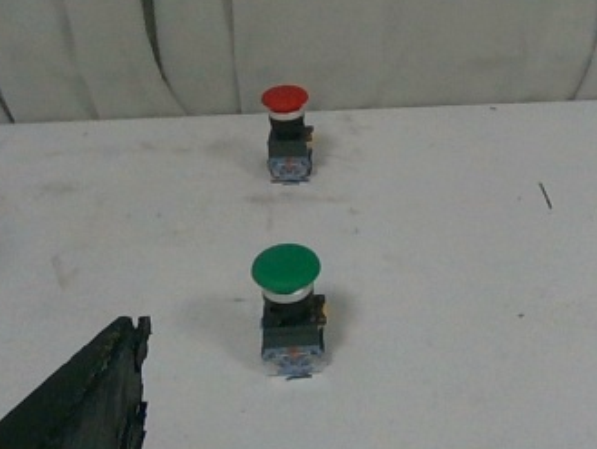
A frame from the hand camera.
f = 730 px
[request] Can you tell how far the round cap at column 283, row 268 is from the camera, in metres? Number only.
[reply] 0.400
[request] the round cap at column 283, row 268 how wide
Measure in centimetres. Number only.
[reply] 3.6
